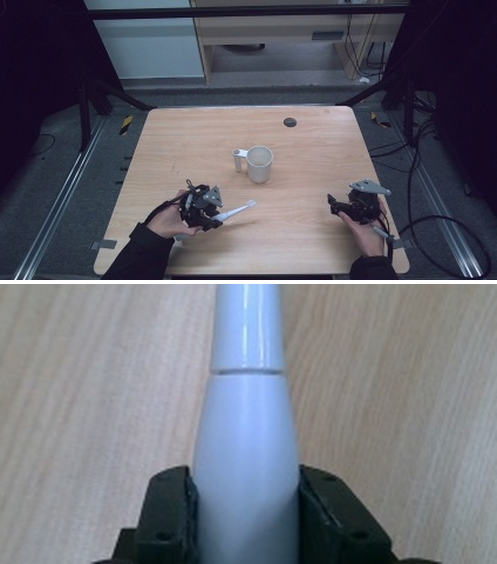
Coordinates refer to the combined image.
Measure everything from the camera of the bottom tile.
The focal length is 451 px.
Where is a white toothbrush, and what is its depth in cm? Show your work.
Position in the image: (245, 542)
Edge pixels: (193, 478), (296, 480)
Apparent size = √((296 - 193)² + (480 - 478)²) = 103 px
Real size ≈ 2.2 cm
Distance from the camera = focal length × real size / apparent size = 451 × 2.2 / 103 = 9.6 cm
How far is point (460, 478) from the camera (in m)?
0.149
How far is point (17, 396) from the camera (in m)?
0.153
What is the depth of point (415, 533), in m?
0.147
